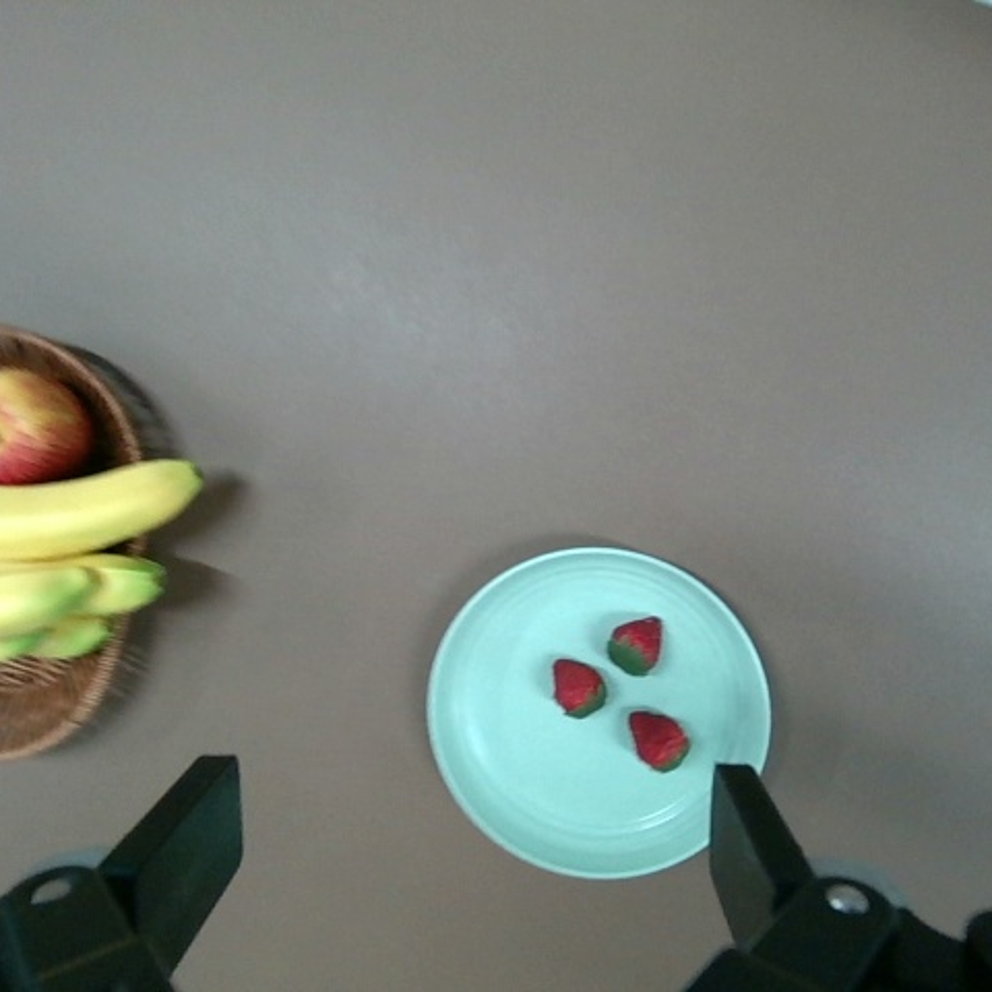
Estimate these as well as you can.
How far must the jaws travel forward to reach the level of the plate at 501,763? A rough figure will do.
About 32 centimetres along the axis.
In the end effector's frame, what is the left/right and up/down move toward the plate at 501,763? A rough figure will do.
It's 1 centimetre left and 13 centimetres down in the gripper's frame.
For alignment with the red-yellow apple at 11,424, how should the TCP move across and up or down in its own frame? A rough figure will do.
Shift 28 centimetres left and 8 centimetres up.
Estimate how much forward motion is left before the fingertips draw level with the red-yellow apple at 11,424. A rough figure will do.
Still 29 centimetres.
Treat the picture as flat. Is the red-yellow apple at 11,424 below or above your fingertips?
The red-yellow apple at 11,424 appears above the fingertips in the picture.
